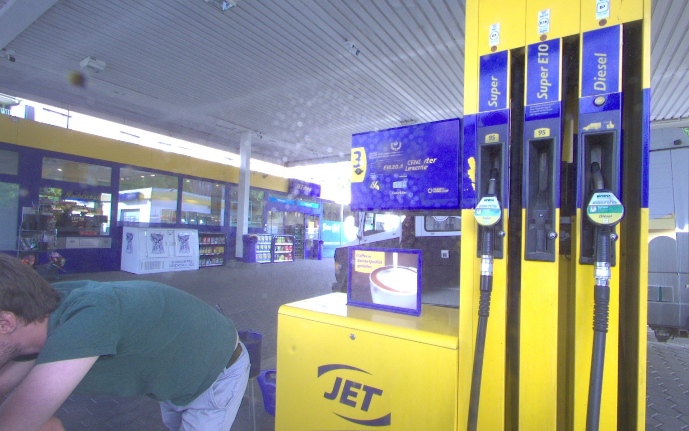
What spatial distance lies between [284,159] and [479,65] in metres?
16.3

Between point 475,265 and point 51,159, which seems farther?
point 51,159

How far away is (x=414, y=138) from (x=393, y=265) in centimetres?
423

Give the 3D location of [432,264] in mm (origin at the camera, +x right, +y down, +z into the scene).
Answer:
(1355, 621, 5435)

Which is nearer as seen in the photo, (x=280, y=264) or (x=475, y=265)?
(x=475, y=265)

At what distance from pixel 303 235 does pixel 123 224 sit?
1043 cm

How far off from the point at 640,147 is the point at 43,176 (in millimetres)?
10943

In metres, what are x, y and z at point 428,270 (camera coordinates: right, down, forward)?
(1.29, 0.73, 5.47)

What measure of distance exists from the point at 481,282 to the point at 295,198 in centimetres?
1178

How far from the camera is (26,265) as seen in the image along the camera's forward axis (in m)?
7.15

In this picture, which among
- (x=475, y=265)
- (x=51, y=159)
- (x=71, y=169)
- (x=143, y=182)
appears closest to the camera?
(x=475, y=265)

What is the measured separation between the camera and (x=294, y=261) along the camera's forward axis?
15.2 meters

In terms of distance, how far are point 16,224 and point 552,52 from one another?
1072cm

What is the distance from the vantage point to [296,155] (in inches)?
634

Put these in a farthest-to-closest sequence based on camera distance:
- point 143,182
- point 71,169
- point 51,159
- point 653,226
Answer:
1. point 143,182
2. point 71,169
3. point 51,159
4. point 653,226

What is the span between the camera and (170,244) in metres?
10.1

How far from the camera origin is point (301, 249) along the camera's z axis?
19.5m

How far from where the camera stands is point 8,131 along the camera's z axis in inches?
307

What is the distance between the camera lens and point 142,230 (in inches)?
375

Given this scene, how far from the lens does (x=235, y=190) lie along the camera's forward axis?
1528 cm

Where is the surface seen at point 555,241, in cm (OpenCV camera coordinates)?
(76, 7, 127)

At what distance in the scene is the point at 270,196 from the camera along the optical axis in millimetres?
14653
